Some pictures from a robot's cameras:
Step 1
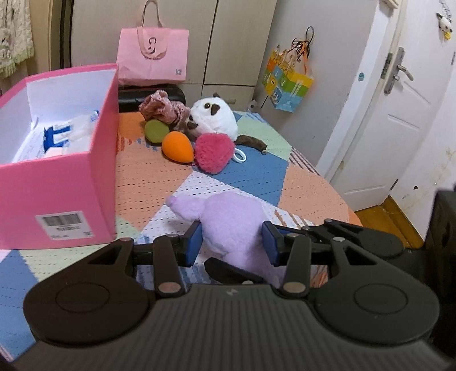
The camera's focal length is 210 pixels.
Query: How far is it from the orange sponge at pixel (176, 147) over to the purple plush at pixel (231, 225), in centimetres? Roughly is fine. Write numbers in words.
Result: seventeen centimetres
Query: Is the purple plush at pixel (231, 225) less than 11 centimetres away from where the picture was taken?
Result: no
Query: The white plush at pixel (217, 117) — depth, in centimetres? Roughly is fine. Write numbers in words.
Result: thirty-two centimetres
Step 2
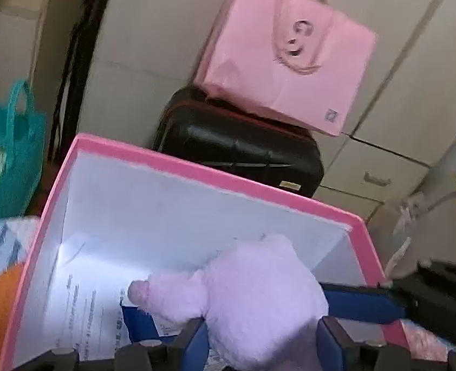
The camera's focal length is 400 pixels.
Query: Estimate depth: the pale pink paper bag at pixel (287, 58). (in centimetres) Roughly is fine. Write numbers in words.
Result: seventy-eight centimetres
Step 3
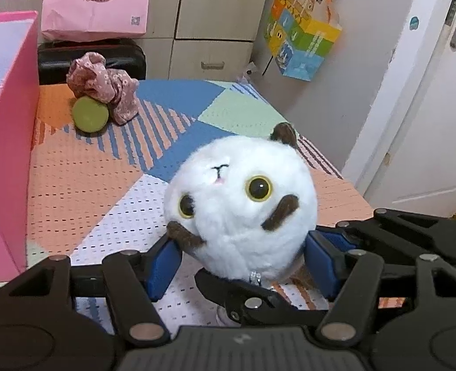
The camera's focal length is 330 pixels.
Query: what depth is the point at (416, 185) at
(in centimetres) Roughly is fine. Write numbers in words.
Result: one hundred six centimetres
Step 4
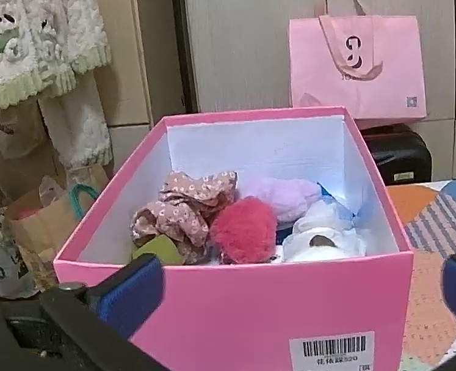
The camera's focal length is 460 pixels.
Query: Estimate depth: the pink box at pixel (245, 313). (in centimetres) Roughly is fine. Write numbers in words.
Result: twenty-four centimetres
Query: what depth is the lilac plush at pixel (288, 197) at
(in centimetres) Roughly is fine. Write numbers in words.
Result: forty centimetres
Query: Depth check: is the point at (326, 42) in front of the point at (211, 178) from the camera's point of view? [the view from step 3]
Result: no
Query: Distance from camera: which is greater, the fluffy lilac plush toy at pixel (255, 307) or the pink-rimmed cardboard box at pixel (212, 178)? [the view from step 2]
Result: the pink-rimmed cardboard box
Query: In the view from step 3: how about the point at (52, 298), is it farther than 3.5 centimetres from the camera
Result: yes
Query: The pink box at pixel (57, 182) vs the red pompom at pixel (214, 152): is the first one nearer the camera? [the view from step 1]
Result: yes
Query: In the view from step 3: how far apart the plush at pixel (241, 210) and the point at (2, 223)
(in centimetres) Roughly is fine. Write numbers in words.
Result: fourteen centimetres
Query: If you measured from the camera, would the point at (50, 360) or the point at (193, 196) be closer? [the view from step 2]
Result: the point at (50, 360)
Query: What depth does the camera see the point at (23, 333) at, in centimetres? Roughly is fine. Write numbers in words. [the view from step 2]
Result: fifteen centimetres
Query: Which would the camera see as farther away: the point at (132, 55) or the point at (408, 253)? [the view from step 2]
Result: the point at (408, 253)
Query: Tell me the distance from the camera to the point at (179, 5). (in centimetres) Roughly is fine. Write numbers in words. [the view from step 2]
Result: eighty centimetres
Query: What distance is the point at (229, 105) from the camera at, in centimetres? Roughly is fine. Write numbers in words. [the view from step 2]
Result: eighty-four centimetres
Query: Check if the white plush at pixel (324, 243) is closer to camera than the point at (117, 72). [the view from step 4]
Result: yes
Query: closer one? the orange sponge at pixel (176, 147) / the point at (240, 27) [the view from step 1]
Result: the orange sponge at pixel (176, 147)
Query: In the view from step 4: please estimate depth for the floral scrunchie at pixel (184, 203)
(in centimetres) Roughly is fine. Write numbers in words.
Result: thirty-eight centimetres
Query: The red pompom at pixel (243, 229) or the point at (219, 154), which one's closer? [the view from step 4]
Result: the red pompom at pixel (243, 229)
